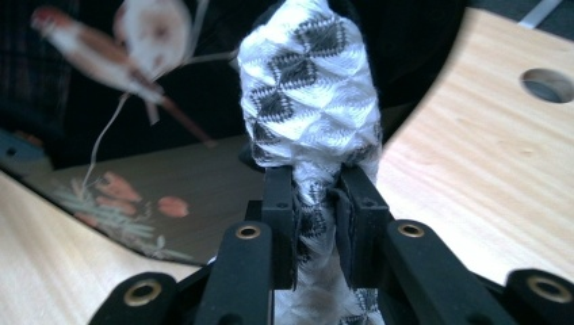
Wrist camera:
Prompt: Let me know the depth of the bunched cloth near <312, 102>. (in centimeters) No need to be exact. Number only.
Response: 8

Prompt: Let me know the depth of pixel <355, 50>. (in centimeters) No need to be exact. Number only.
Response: 8

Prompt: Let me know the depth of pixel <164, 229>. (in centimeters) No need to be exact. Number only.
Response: 18

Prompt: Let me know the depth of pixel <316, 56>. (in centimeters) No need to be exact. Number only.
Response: 8

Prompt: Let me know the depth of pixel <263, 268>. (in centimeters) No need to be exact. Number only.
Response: 6

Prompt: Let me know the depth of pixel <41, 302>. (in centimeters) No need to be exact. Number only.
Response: 20

